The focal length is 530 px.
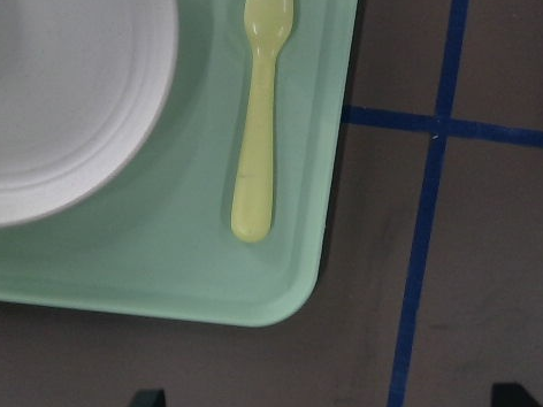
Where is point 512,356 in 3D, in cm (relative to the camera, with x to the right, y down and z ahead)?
(14.5, 9.2, 31.6)

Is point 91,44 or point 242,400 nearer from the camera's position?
point 91,44

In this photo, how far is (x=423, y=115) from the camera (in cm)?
30.1

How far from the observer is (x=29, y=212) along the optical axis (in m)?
0.270

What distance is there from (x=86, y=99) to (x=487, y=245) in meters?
0.239

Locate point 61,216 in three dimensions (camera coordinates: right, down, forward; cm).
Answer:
(-11.4, 0.7, 29.2)

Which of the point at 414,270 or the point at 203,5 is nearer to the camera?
the point at 203,5

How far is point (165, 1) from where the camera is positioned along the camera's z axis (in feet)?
0.880

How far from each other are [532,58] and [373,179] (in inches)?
4.49

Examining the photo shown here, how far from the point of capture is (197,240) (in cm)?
29.7

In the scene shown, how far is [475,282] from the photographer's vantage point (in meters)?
0.311

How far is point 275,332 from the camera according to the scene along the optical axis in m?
0.307

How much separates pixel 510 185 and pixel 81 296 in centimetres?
24.9

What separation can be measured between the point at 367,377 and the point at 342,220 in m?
0.095

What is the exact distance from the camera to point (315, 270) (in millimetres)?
289

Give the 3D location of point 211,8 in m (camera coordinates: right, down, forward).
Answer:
(-0.032, -0.104, 0.288)

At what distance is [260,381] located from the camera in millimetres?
309

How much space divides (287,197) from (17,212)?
13.9 cm

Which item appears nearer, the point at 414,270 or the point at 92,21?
the point at 92,21

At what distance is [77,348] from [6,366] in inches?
1.58

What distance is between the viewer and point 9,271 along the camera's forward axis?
29.3 cm
